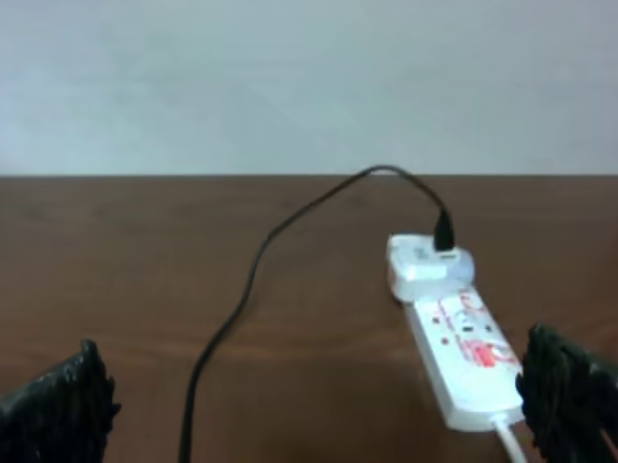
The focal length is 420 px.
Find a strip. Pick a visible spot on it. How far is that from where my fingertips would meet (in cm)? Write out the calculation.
Where the fingertips would meet: at (304, 382), depth ≈ 9.5 cm
Strip: at (458, 337), depth ≈ 31.5 cm
Forward = object depth − fingertip depth = 31.5 − 9.5 = 22.0 cm
Right of the fingertips ≈ 11.6 cm
Down from the fingertips ≈ 4.7 cm
Total distance = √(forward² + right² + down²) = √(22.0² + 11.6² + 4.7²) = 25.3 cm
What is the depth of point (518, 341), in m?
0.345
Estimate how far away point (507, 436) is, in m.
0.260
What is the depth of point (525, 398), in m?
0.093
